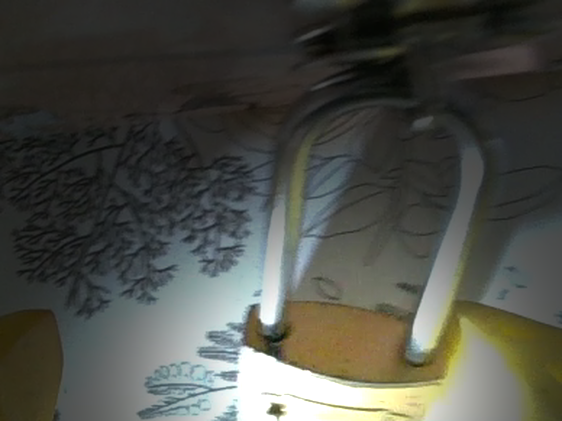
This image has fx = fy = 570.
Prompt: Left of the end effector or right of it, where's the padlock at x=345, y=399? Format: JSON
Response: {"result": "right"}

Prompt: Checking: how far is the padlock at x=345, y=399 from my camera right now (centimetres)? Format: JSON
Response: {"result_cm": 9.2}

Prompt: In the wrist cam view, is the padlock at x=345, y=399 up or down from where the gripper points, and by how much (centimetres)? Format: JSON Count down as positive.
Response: {"down_cm": 0.8}

